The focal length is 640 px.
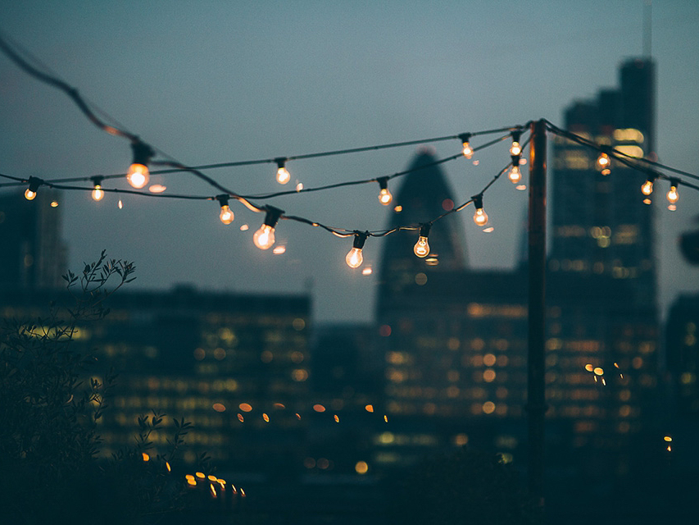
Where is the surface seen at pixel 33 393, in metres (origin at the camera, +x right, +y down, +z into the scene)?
(-3.54, 1.46, 7.21)

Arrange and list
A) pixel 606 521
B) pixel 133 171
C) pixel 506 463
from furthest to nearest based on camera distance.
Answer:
pixel 606 521, pixel 506 463, pixel 133 171

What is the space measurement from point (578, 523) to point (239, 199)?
7.58m

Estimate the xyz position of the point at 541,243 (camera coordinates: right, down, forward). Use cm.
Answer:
(244, -25, 811)

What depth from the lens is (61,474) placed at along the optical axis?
691 centimetres

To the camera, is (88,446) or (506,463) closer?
(88,446)

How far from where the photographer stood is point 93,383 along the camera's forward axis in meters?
7.21

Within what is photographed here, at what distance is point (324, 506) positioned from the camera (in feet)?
34.0

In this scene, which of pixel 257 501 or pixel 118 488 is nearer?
pixel 118 488

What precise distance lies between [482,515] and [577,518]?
295 cm

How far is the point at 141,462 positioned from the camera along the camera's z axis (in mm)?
7257

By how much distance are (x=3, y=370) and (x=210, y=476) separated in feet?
8.53

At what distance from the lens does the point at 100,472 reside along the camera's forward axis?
711 centimetres

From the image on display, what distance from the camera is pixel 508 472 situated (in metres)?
8.42

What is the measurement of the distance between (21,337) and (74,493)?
2.26 metres

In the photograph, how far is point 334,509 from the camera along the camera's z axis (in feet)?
32.5

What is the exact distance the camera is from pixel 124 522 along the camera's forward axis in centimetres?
632

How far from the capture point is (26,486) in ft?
21.4

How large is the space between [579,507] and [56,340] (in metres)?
8.35

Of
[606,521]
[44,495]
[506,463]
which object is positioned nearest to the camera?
[44,495]

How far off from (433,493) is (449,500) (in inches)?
9.3

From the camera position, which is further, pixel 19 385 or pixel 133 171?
pixel 19 385

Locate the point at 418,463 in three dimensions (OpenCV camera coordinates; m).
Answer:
(1.01, 2.94, 9.40)
